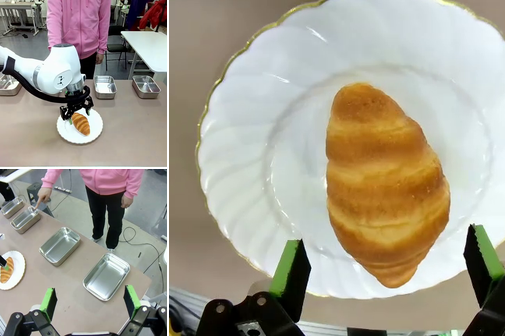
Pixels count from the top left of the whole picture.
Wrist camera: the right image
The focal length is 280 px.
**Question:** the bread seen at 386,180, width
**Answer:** Approximately 6.6 centimeters

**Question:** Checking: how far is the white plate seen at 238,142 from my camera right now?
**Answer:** Approximately 14.5 centimeters

